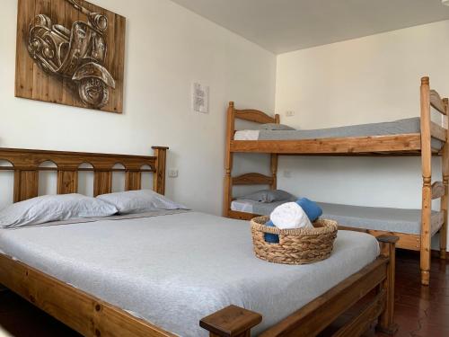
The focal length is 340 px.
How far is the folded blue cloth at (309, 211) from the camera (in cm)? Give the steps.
Opposite edges: (301, 197), (317, 219)
Actual span ≈ 11.5 cm
Span in pixels = √((317 − 301)² + (219 − 197)²) = 27 px
Depth = focal length × actual span / span in pixels = 340 × 11.5 / 27 = 144.8 cm
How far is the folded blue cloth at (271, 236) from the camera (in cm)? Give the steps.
Opposite edges: (268, 220), (276, 243)
Actual span ≈ 8.7 cm
Span in pixels = √((276 − 268)² + (243 − 220)²) = 24 px
Depth = focal length × actual span / span in pixels = 340 × 8.7 / 24 = 123.2 cm
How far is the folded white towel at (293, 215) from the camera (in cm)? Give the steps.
Opposite edges: (269, 220), (308, 217)
Actual span ≈ 14.0 cm
Span in pixels = √((308 − 269)² + (220 − 217)²) = 39 px
Depth = focal length × actual span / span in pixels = 340 × 14.0 / 39 = 122.1 cm
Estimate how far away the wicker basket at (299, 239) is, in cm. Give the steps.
Opposite edges: (250, 232), (337, 235)
Actual span ≈ 30.8 cm
Span in pixels = √((337 − 250)² + (235 − 232)²) = 87 px
Depth = focal length × actual span / span in pixels = 340 × 30.8 / 87 = 120.4 cm
